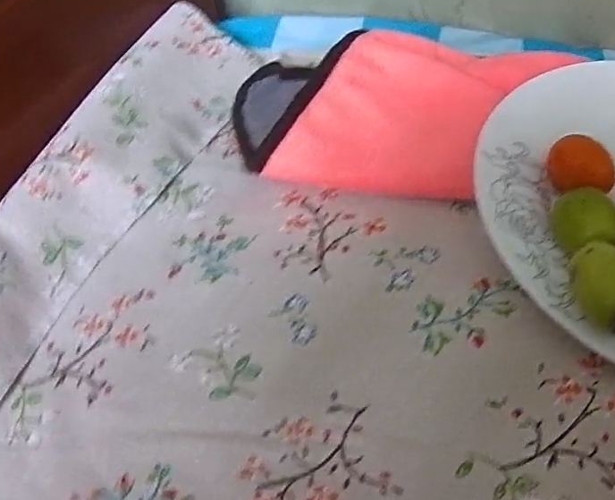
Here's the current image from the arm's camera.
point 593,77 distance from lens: 13.0 in
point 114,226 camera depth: 13.1 in
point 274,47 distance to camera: 17.4 in
